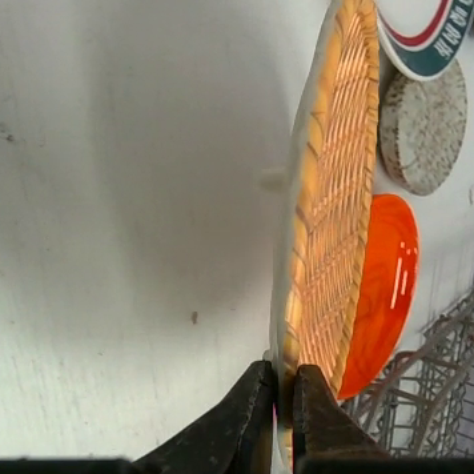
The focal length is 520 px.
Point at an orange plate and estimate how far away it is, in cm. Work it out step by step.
Position in the image: (390, 261)
Edges: (369, 382), (401, 198)
Span in the image = sqrt((401 - 369)^2 + (382 - 198)^2) = 187 px
Real span: about 14.5 cm
Distance from the camera = focal length * real span / span in the image = 520 * 14.5 / 187 = 40.3 cm
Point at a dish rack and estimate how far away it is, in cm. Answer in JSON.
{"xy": [468, 414], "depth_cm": 77.2}
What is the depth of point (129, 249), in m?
0.22
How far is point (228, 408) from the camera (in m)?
0.10
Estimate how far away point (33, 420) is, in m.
0.20
